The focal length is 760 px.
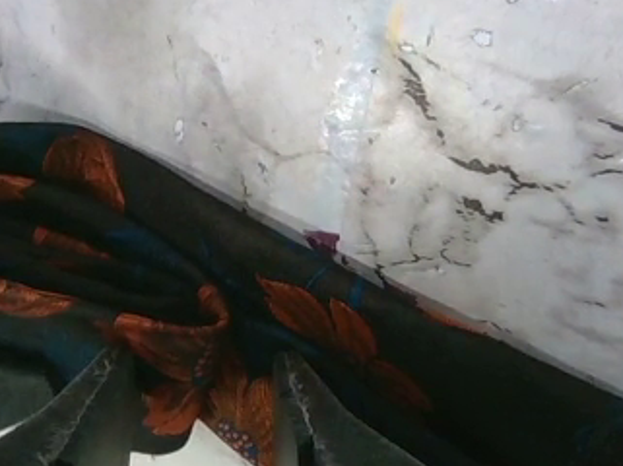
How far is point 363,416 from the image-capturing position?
131mm

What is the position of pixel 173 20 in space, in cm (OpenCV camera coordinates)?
(-2.6, -4.0, 14.5)

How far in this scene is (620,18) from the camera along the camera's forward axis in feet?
0.337

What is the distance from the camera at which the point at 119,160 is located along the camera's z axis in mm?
159

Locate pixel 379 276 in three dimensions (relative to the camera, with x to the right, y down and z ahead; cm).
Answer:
(1.2, 0.8, 13.6)

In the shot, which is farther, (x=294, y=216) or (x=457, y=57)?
(x=294, y=216)

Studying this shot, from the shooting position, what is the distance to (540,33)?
109 millimetres

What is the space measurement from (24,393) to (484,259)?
3.56 inches

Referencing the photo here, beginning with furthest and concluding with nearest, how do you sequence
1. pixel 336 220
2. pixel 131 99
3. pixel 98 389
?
pixel 131 99 > pixel 336 220 > pixel 98 389

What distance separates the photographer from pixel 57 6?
0.162m

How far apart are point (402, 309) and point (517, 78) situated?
0.042 m

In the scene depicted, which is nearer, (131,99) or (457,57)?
(457,57)

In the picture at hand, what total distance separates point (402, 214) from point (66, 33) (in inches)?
3.40

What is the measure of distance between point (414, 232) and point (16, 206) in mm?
84

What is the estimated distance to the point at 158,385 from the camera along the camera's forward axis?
0.144 m

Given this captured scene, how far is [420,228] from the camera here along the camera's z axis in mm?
128

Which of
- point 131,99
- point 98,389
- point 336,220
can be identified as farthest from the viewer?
point 131,99

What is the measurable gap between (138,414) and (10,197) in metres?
0.054

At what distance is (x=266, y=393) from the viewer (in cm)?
15.0

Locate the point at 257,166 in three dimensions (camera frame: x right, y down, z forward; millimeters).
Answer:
(-10, -13, 144)

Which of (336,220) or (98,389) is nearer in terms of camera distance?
(98,389)

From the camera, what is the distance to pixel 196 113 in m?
0.149
